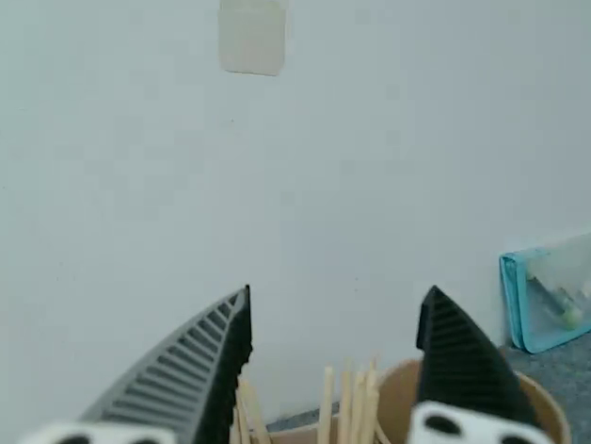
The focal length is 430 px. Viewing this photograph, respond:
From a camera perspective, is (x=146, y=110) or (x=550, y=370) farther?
(x=550, y=370)

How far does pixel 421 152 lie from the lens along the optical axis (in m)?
0.37

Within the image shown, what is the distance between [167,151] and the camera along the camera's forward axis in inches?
11.84

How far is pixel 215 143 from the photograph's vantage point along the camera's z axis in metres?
0.31

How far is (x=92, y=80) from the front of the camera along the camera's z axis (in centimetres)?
26.7

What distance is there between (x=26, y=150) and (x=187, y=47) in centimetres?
12.0

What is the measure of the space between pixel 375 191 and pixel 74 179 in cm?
23.2

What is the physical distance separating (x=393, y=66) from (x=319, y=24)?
6.9cm

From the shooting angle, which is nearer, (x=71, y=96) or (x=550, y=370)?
(x=71, y=96)

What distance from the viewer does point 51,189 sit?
0.916 feet

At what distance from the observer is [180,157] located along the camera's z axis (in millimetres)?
306

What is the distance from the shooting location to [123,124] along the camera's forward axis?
284 mm

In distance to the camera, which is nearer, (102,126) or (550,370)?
(102,126)

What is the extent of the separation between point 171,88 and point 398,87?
0.18 m

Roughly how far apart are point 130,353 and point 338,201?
0.21 metres

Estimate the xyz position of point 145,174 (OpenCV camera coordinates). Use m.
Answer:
(-0.106, -0.033, 0.301)

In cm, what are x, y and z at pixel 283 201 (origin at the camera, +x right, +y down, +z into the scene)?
(-1.0, -1.7, 34.9)

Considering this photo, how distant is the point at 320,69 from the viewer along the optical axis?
32.0 cm

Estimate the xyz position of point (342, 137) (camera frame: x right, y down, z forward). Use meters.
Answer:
(0.037, -0.068, 0.344)

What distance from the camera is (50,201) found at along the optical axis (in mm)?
281

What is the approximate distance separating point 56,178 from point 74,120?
1.58 inches
